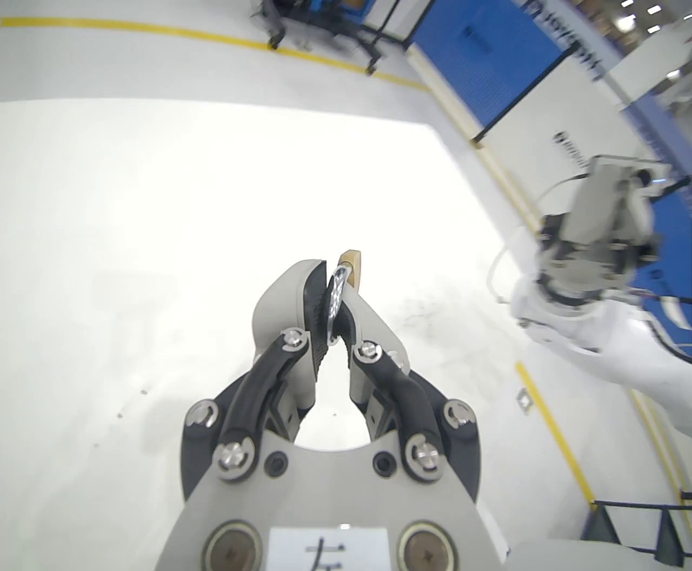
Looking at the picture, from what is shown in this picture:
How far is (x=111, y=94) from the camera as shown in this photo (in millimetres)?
1047

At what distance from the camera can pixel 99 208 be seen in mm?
248

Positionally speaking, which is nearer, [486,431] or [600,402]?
[486,431]

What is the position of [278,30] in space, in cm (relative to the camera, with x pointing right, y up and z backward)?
(-38.7, 170.6, -161.6)

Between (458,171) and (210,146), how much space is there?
0.601 meters

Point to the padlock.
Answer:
(353, 265)

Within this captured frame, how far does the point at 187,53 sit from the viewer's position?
4.416 feet

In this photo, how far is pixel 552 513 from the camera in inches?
51.22

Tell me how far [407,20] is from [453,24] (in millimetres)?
535

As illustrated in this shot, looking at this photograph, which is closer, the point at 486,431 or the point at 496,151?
the point at 486,431

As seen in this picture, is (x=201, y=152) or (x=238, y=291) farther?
(x=201, y=152)

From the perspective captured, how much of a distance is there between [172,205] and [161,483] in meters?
0.271

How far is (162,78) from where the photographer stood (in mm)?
1210

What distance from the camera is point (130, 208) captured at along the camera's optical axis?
0.263m

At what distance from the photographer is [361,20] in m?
2.426

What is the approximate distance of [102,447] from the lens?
0.615 ft

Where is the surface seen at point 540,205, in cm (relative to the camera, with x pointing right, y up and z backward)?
(205.8, 81.2, -250.4)

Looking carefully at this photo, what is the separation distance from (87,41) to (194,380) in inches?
74.27
